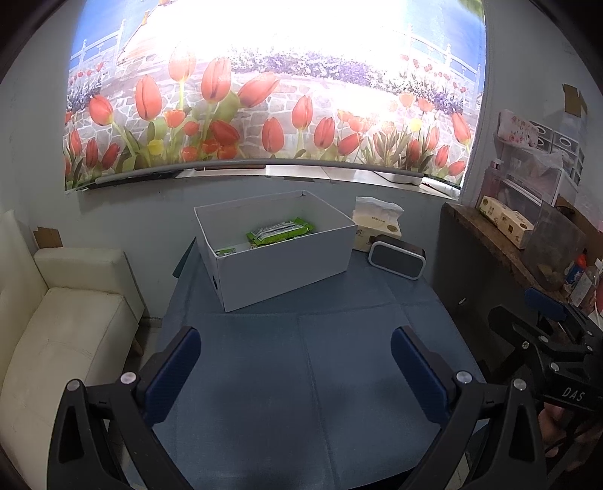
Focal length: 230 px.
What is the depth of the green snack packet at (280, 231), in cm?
57.8
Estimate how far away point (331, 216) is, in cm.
52.0
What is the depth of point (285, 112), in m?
0.52
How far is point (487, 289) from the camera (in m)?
1.07
